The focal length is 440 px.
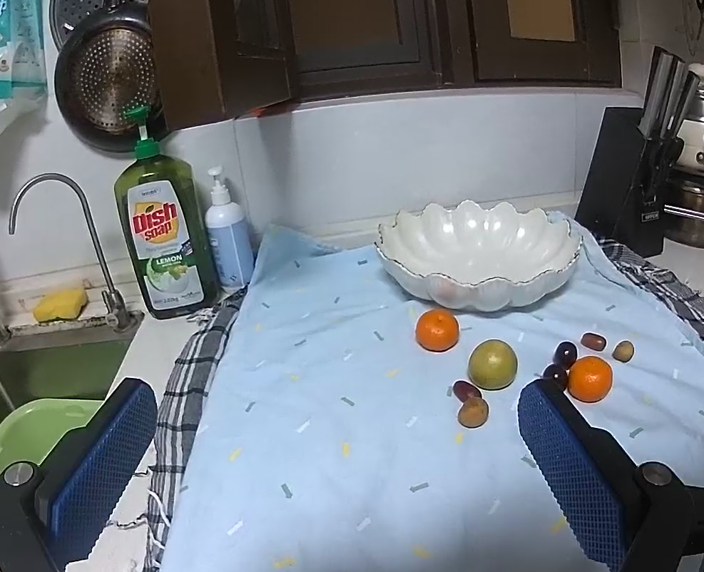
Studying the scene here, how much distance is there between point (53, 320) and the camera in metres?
0.619

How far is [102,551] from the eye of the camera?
0.255 metres

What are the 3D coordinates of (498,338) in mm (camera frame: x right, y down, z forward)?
(164, 60, 470)

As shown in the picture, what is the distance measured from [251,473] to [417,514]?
0.137m

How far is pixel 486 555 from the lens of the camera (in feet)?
0.806

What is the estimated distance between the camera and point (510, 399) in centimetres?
38.2

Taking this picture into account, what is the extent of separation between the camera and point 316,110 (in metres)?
0.614

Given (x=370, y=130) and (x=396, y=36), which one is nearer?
(x=370, y=130)

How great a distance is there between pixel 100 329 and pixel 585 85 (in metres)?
0.985

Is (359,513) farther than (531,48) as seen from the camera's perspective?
No

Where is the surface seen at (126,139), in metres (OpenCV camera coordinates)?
(-0.325, -0.208, 0.548)

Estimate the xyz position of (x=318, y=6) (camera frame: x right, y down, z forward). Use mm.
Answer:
(-57, -501, 673)

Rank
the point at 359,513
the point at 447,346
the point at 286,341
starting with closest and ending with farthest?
1. the point at 359,513
2. the point at 447,346
3. the point at 286,341

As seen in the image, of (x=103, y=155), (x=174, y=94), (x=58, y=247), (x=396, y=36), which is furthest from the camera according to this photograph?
(x=396, y=36)

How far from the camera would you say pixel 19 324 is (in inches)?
24.32

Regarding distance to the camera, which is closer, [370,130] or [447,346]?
[447,346]

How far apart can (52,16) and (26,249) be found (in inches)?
15.97

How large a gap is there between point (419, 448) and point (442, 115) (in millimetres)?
510

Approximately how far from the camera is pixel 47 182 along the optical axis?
580mm

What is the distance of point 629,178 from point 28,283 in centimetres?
103.3

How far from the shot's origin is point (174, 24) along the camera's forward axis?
30.2 centimetres

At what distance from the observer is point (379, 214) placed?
2.310 ft

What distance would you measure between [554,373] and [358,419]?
0.188 m
